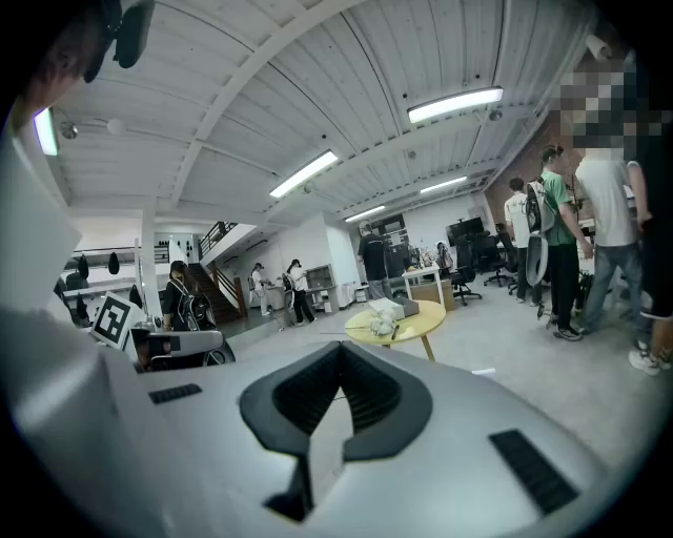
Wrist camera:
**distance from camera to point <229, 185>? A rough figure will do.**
Estimated at 2.2 m.

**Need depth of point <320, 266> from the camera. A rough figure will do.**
Depth: 4.4 m.

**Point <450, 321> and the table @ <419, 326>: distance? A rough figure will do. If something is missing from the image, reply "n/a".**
About 1.8 m apart.

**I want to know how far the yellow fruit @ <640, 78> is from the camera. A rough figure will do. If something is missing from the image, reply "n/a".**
n/a

